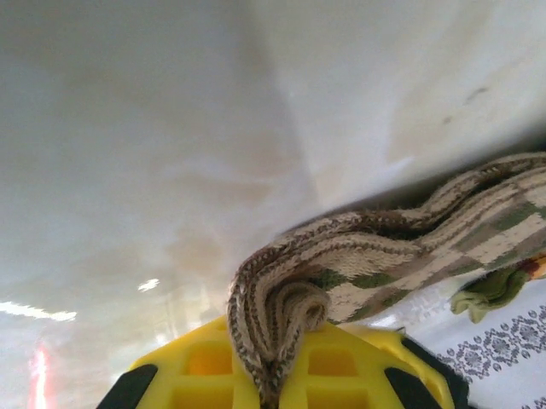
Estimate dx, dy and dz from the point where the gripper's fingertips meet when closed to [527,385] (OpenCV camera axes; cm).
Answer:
(49.1, 30.3, 53.5)

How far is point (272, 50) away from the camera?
0.037m

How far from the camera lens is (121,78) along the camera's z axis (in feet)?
0.110

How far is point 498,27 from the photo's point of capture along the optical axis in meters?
0.048

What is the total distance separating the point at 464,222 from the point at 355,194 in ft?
0.097

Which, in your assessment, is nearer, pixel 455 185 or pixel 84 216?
pixel 84 216

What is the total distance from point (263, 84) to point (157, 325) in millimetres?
74

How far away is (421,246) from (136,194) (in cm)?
6.6

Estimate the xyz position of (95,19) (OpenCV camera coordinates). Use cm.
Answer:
(-1.5, -1.6, 2.9)

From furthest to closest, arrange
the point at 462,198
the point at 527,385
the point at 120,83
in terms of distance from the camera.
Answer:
the point at 527,385 > the point at 462,198 > the point at 120,83

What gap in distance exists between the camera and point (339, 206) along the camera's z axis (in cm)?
7.4

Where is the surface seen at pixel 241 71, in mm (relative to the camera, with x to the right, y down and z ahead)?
(-3, -15, 38)

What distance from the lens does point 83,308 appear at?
0.068 meters

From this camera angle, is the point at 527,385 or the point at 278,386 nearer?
the point at 278,386

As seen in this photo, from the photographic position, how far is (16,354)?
7.3 cm

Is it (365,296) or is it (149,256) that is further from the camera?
(365,296)

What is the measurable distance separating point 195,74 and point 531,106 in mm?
72

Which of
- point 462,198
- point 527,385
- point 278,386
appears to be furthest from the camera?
point 527,385

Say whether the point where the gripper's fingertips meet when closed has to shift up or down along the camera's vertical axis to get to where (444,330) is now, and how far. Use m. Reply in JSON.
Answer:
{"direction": "down", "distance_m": 0.226}

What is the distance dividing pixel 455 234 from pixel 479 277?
8.18 inches

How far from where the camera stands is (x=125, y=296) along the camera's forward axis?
70 millimetres

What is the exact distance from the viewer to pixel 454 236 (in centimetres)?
8.2

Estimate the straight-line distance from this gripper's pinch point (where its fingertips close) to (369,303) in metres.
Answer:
0.030

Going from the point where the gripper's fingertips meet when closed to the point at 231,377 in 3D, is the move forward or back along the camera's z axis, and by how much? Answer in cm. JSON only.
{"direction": "back", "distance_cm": 3.3}

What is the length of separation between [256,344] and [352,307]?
39 mm

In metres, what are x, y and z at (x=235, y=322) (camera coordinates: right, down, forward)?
(-0.007, 0.023, 0.068)

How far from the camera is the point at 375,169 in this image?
0.218 ft
